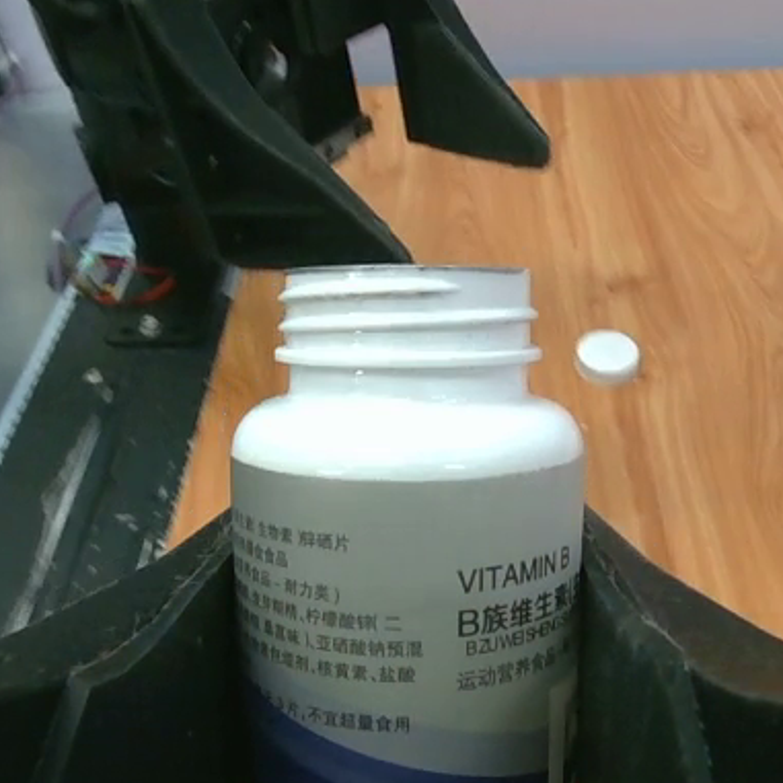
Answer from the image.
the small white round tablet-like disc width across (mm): 40
